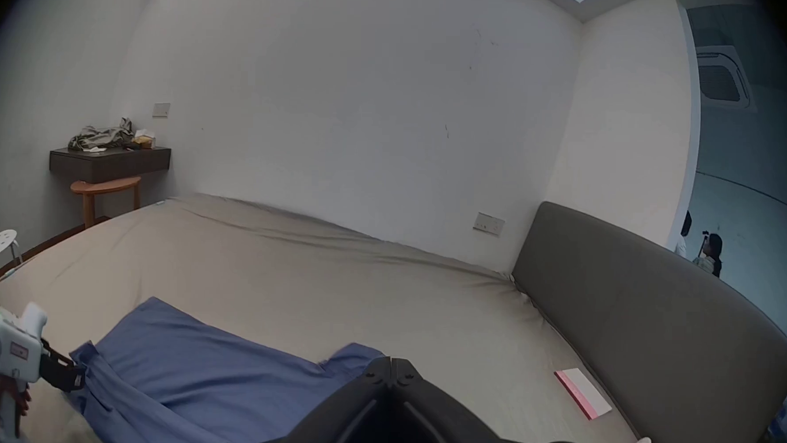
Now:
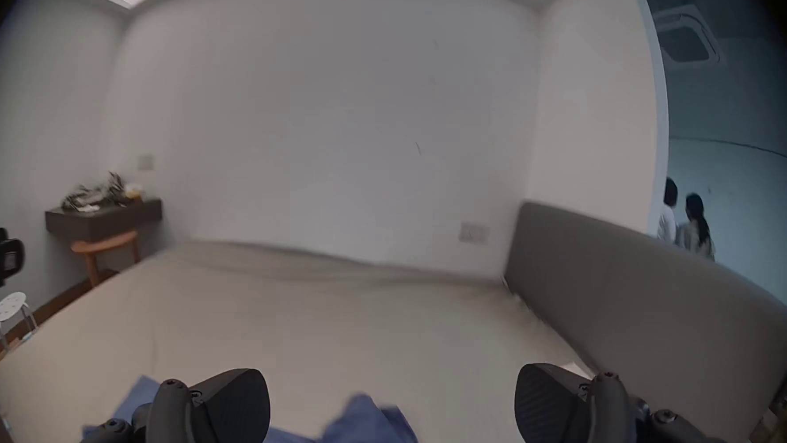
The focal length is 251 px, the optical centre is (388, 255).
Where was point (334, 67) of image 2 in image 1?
[370, 36]
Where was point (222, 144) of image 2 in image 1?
[243, 97]
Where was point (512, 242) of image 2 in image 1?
[525, 241]
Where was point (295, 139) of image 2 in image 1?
[319, 101]
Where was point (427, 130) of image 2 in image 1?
[457, 113]
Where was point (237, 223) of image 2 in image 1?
[245, 181]
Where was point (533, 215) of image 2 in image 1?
[551, 216]
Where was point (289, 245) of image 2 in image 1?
[297, 209]
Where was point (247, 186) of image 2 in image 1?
[262, 143]
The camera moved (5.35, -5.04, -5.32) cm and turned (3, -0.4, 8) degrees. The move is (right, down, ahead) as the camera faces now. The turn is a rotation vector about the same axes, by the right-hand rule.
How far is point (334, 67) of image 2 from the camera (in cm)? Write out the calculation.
Match in image 1: (370, 36)
Lens distortion: too large to triangulate
Estimated depth ≈ 107.6 cm
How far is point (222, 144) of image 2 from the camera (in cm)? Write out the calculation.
Match in image 1: (243, 97)
Lens distortion: too large to triangulate
Estimated depth ≈ 115.1 cm
